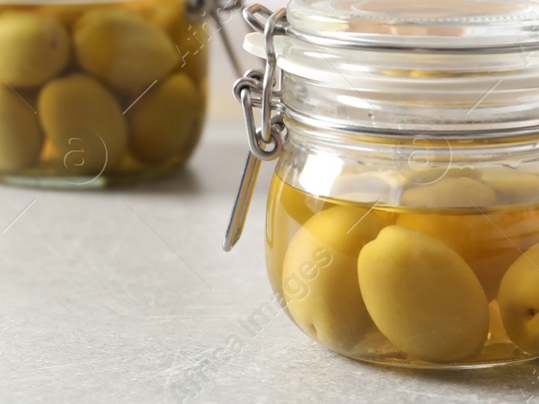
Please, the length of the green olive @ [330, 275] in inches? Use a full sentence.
A ruler laid along the green olive @ [330, 275] would read about 1.3 in.
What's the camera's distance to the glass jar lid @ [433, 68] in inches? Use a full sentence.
As far as I can tell, the glass jar lid @ [433, 68] is 21.6 in from the camera.
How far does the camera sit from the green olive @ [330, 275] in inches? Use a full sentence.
Looking through the camera, the green olive @ [330, 275] is about 21.6 in away.
